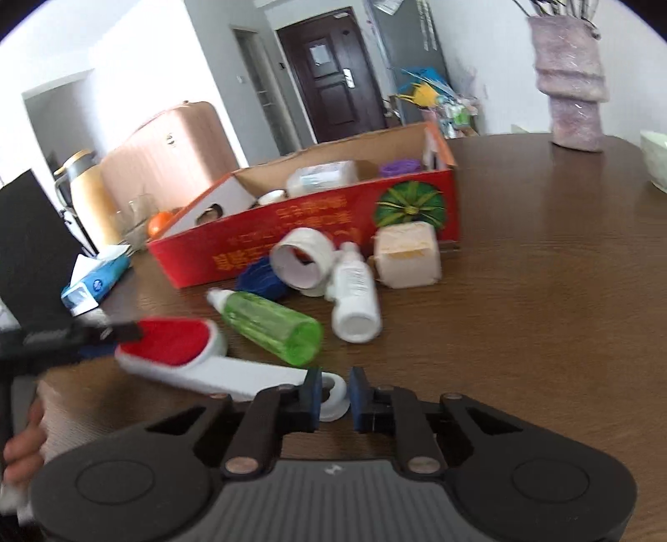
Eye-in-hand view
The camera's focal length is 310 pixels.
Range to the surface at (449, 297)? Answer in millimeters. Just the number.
207
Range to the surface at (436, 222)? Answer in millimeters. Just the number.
233
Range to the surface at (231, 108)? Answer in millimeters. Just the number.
2363
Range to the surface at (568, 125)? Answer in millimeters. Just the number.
340
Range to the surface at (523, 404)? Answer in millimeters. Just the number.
132
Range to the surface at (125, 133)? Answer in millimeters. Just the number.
2423
